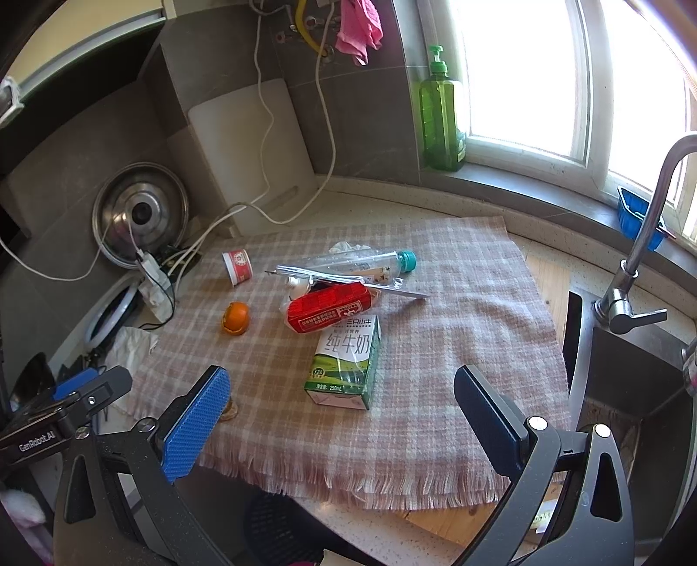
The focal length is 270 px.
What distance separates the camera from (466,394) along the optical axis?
94 millimetres

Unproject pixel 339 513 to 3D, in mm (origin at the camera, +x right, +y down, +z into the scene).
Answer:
(-5, 234, 208)

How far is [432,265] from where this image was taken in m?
0.410

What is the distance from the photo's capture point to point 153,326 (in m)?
0.467

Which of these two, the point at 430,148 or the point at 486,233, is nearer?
the point at 486,233

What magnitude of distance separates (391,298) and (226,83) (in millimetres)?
589

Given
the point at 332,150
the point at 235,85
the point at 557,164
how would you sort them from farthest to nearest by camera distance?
the point at 332,150 > the point at 235,85 > the point at 557,164

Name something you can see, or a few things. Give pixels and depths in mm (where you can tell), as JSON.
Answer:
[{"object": "red carton", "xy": [332, 307], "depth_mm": 253}, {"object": "small brown husk", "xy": [229, 410]}, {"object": "dark mesh bin", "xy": [279, 526]}, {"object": "pink plaid cloth", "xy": [458, 314], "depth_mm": 334}, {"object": "green milk carton", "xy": [346, 361], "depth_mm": 276}, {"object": "clear plastic bottle", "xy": [361, 263]}]

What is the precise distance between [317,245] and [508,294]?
36.2 cm

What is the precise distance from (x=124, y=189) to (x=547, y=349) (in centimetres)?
94.2

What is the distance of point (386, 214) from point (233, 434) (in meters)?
0.518

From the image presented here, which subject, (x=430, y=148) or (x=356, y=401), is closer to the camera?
(x=356, y=401)

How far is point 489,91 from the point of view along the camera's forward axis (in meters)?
0.397

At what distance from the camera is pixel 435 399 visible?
0.849 feet

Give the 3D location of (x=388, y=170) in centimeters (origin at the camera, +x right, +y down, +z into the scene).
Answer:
(10.3, -27.9, 58.1)

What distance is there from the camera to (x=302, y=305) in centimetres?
26.3

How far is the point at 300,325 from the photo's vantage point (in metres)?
0.258

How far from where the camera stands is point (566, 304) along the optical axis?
0.303m
